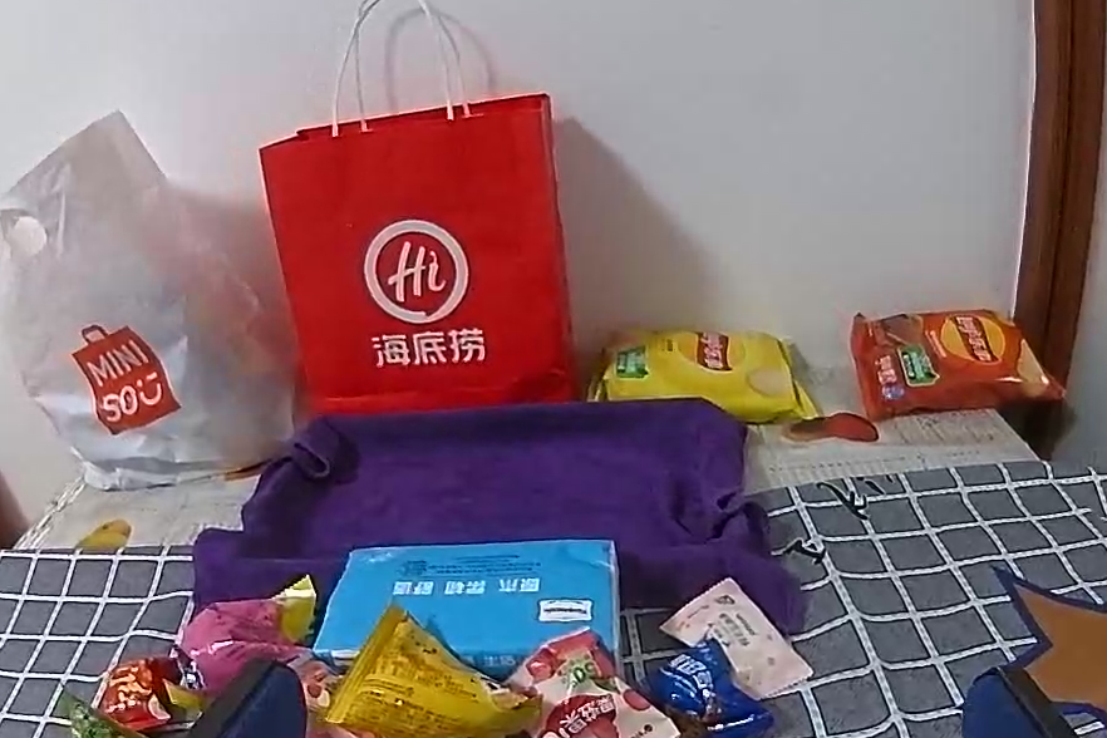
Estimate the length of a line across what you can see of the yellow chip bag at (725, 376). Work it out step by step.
True size ≈ 16.8 cm
Endpoints: (601, 372), (796, 379)
Apparent size = √((796 − 601)² + (379 − 372)²) = 195 px
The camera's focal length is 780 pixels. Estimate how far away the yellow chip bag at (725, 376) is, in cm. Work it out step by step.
Distance = focal length × true size ÷ apparent size = 780 × 16.8 ÷ 195 = 67.2 cm
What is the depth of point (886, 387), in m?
0.65
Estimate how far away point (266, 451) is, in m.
0.63
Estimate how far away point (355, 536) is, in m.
0.53
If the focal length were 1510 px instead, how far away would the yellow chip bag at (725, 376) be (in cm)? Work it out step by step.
Distance = focal length × true size ÷ apparent size = 1510 × 16.8 ÷ 195 = 130.1 cm
